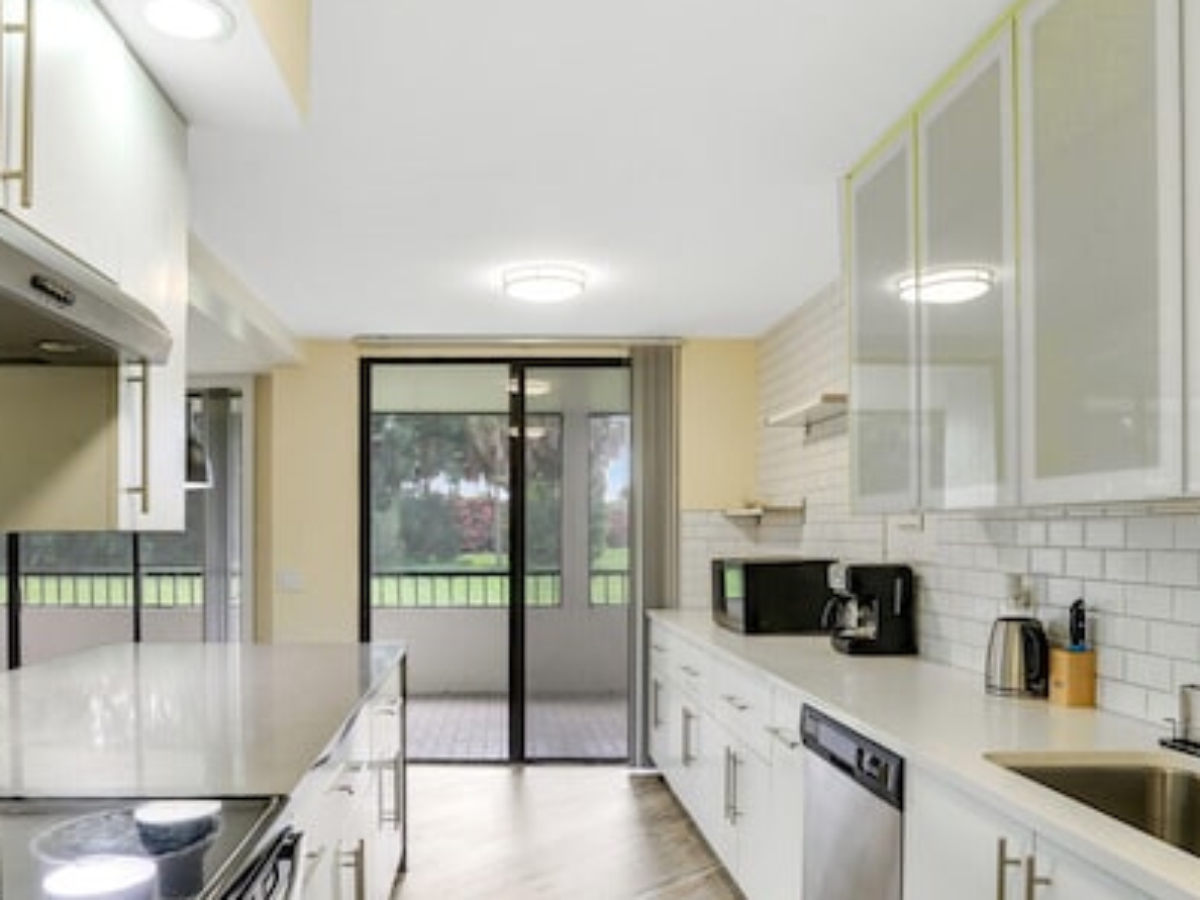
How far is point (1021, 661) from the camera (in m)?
2.412
